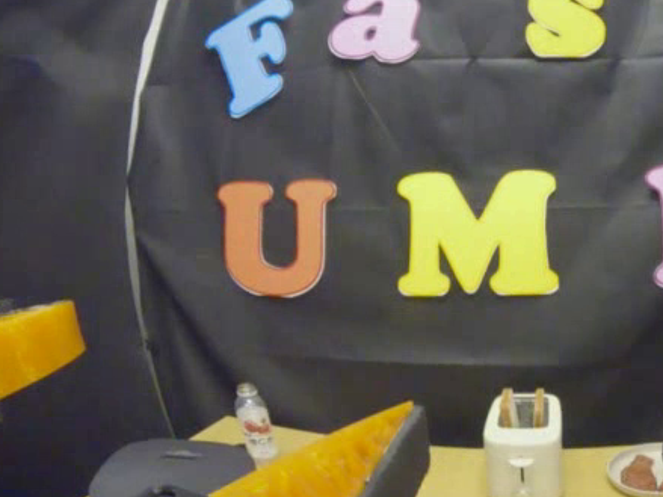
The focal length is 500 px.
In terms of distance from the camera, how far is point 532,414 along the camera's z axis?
757mm

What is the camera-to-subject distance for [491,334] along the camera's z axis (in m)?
1.006

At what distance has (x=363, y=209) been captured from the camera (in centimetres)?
111.7

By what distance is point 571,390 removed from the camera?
933 millimetres

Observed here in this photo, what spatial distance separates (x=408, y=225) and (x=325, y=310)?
0.978 ft

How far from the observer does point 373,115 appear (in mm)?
1112

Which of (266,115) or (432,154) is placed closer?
(432,154)

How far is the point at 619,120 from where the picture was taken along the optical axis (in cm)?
90.8

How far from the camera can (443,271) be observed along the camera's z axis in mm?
1058

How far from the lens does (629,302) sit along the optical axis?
888mm

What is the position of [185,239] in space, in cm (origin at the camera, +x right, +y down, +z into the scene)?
(-38.3, -2.0, 120.3)

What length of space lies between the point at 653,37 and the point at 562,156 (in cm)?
43.7

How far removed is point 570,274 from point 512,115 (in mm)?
429

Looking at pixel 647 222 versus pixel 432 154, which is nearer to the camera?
pixel 647 222

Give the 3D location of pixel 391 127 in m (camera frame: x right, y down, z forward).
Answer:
(0.130, -0.315, 1.097)

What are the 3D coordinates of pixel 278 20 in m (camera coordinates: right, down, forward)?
(-0.197, -0.659, 1.171)

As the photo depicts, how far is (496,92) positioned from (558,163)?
239mm

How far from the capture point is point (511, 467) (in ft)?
2.155

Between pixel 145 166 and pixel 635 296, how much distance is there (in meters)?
1.232

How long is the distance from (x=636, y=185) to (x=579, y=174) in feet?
0.440
